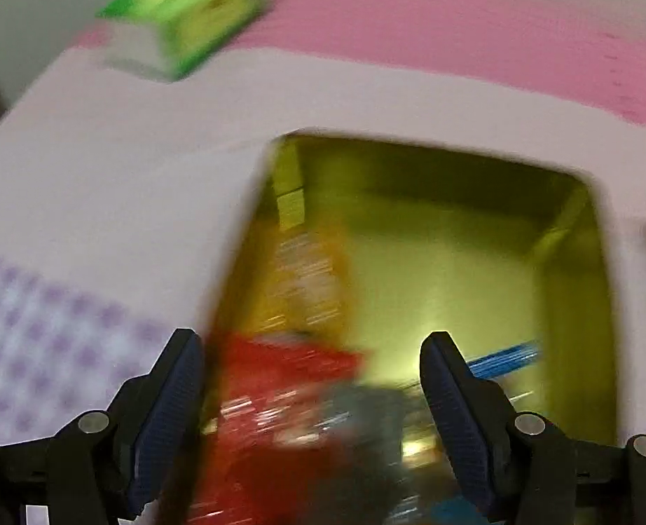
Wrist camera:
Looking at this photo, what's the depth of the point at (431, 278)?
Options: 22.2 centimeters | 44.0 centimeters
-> 22.2 centimeters
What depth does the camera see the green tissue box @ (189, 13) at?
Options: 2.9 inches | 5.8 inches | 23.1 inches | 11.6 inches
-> 11.6 inches
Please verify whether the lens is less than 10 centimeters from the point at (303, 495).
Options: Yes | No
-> No
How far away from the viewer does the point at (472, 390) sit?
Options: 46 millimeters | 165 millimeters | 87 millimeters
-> 87 millimeters
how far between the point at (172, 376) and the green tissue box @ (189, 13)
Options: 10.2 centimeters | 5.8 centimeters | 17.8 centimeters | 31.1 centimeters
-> 31.1 centimeters
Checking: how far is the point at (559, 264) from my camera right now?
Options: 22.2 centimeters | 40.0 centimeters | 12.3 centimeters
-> 22.2 centimeters
